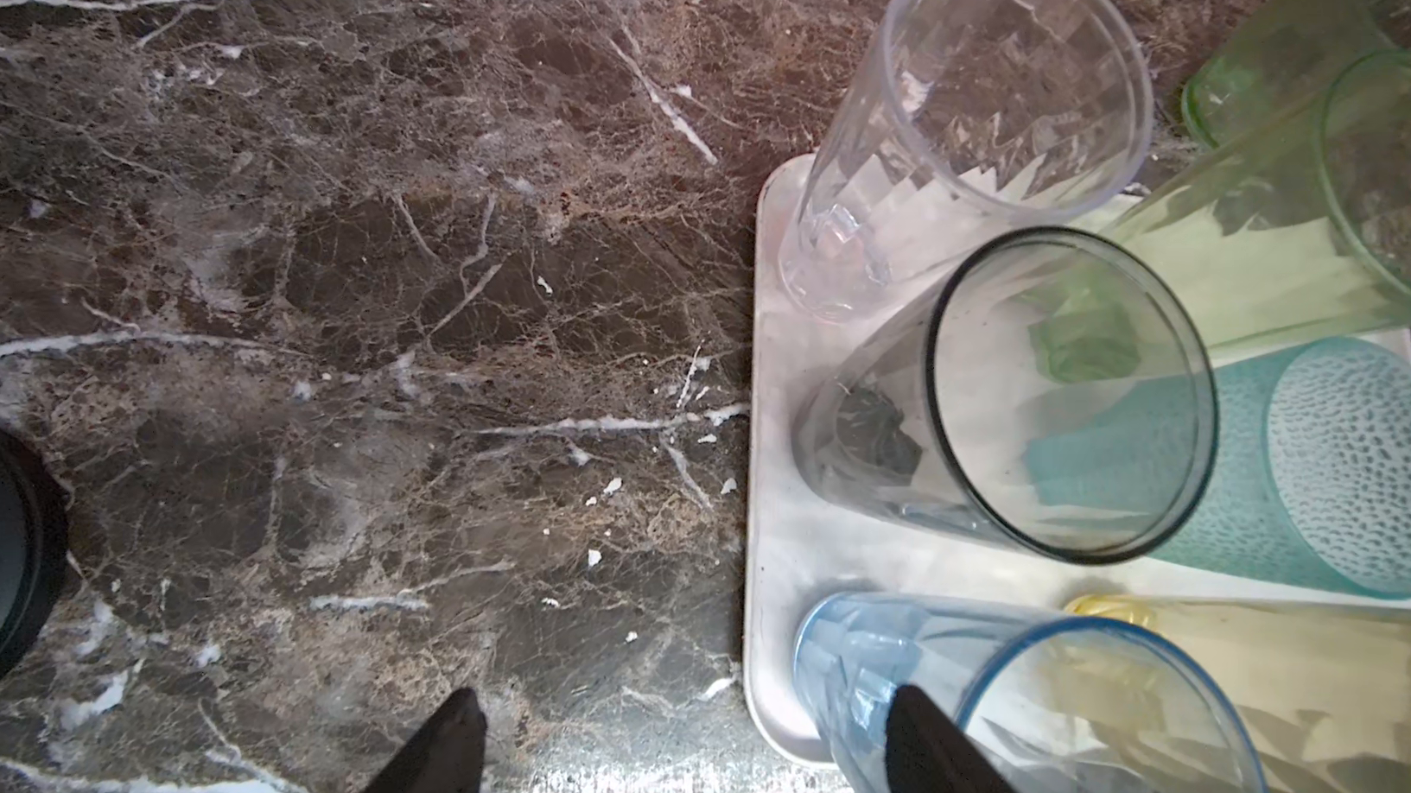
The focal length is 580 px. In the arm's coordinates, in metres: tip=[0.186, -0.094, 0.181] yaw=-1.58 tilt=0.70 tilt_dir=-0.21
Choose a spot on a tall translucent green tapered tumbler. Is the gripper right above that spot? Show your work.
Tall translucent green tapered tumbler: pixel (1350, 221)
Spot straight below the gripper: (618, 594)
Error right in the picture ≈ 0.208 m
Error up in the picture ≈ 0.112 m
Picture right, in the arm's axes = (cos(yaw), sin(yaw)) = (cos(-1.58), sin(-1.58)) = (-0.009, -1.000)
Picture up, in the arm's axes = (-sin(yaw), cos(yaw)) = (1.000, -0.009)
Move = error right × picture right + error up × picture up = 0.208 × (-0.009, -1.000) + 0.112 × (1.000, -0.009) = (0.110, -0.209) m
New position = tip + move = (0.186, -0.094) + (0.110, -0.209) = (0.296, -0.303) m
Length of the move = √(0.110² + (-0.209)²) = 0.236 m
Lined up (within 0.02 m)? 0.236 ≥ 0.02, so no
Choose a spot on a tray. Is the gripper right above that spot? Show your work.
Tray: pixel (820, 548)
Spot straight below the gripper: (618, 594)
Error right in the picture ≈ 0.095 m
Error up in the picture ≈ 0.018 m
Picture right, in the arm's axes = (cos(yaw), sin(yaw)) = (cos(-1.58), sin(-1.58)) = (-0.009, -1.000)
Picture up, in the arm's axes = (-sin(yaw), cos(yaw)) = (1.000, -0.009)
Move = error right × picture right + error up × picture up = 0.095 × (-0.009, -1.000) + 0.018 × (1.000, -0.009) = (0.017, -0.095) m
New position = tip + move = (0.186, -0.094) + (0.017, -0.095) = (0.203, -0.189) m
Length of the move = √(0.017² + (-0.095)²) = 0.097 m
Lined up (within 0.02 m)? 0.097 ≥ 0.02, so no
